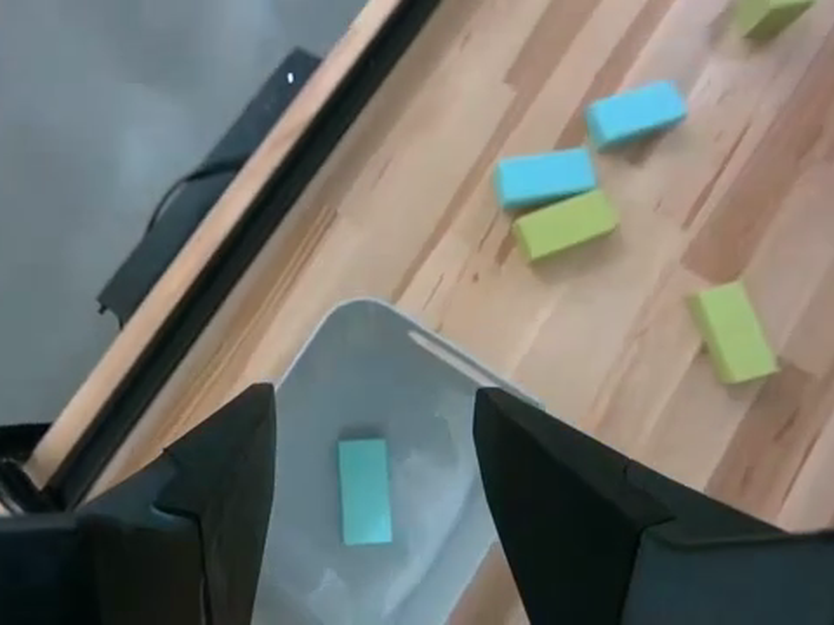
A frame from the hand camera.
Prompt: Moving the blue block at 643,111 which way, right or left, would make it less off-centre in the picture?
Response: Left

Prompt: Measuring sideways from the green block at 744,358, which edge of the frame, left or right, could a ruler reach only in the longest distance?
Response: Left

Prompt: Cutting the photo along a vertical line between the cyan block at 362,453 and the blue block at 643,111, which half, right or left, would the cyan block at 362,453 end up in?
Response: Left

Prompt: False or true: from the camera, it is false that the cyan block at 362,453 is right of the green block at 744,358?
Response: True

